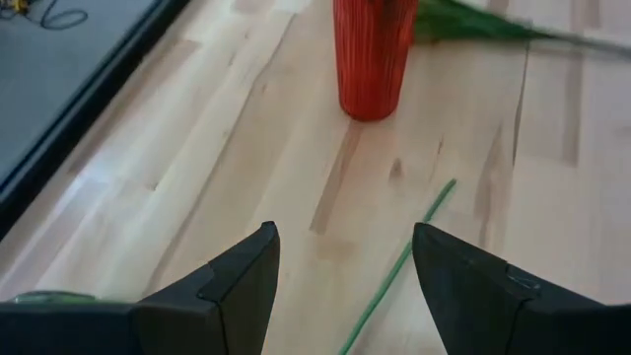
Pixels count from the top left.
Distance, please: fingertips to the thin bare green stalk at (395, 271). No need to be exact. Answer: About 12cm
